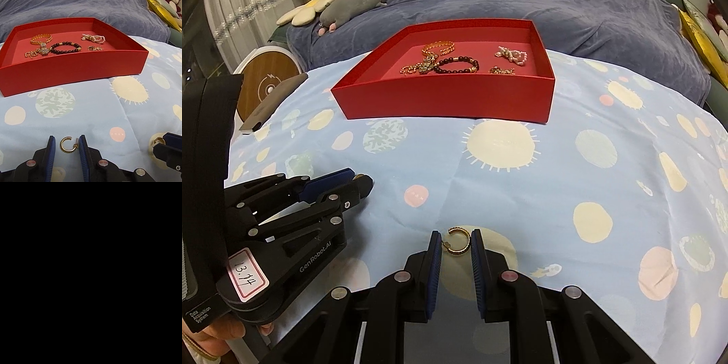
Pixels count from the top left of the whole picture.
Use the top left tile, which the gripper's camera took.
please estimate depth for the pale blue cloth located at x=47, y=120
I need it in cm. 13.2 cm from the camera.
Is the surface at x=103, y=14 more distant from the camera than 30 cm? Yep.
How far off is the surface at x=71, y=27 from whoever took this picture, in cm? Roughly 33.4 cm.
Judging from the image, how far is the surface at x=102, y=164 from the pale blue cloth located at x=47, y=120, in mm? ~86 mm
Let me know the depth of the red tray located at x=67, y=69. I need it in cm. Somewhere near 16.0 cm.
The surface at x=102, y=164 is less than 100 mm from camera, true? Yep.
